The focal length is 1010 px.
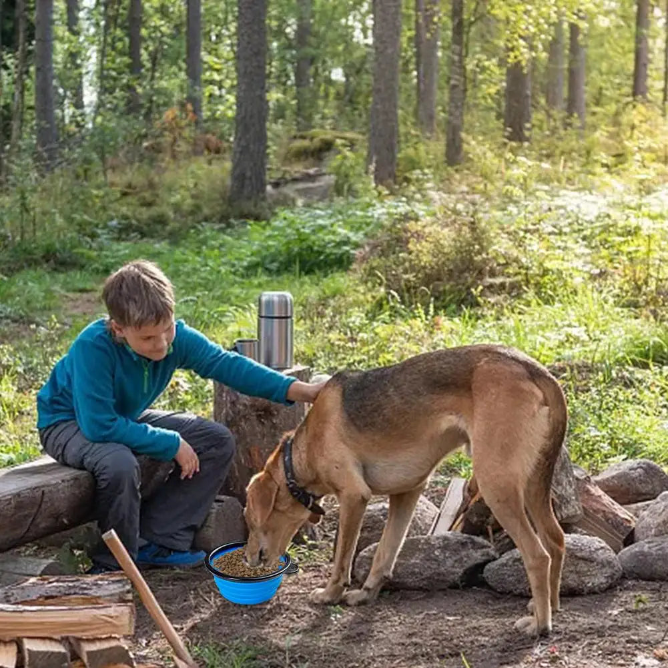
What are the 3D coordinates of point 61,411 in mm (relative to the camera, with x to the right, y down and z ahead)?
(-1403, 399, 5207)

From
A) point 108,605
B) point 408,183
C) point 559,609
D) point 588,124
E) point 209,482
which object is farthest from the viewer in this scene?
point 588,124

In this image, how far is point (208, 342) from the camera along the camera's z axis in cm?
529

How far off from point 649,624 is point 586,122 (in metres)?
28.0

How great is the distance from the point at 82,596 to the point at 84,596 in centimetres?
5

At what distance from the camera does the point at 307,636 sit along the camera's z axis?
175 inches

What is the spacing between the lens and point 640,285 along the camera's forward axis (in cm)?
1055

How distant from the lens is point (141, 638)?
4.38 metres

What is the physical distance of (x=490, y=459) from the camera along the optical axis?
13.8 ft

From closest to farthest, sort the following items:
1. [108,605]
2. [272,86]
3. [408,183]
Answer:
[108,605], [408,183], [272,86]

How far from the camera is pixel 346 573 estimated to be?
4816 mm

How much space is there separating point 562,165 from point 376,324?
10425 mm

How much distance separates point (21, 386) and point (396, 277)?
4.51m

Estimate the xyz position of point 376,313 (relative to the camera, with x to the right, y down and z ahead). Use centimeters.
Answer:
(45, -22, 1073)

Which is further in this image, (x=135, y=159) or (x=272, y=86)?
(x=272, y=86)

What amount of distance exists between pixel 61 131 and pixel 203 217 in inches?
412

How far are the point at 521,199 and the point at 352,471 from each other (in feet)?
32.0

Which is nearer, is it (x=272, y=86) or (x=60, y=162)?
(x=60, y=162)

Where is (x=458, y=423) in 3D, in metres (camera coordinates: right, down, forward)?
(0.54, 0.39, 4.42)

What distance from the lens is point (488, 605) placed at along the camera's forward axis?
4684mm

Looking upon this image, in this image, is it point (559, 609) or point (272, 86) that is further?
point (272, 86)

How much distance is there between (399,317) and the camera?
10.5 meters

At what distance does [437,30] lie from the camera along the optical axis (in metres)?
28.5
